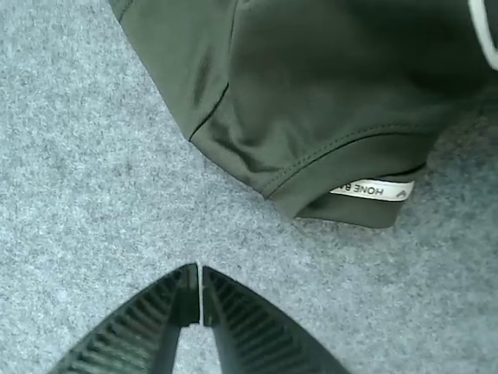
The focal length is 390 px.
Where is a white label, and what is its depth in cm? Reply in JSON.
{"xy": [372, 189], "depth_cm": 19.0}
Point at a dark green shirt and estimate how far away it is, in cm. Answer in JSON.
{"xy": [309, 87], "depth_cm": 18.8}
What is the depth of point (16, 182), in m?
0.28
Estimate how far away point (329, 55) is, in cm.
17.4
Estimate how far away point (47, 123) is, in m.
0.26
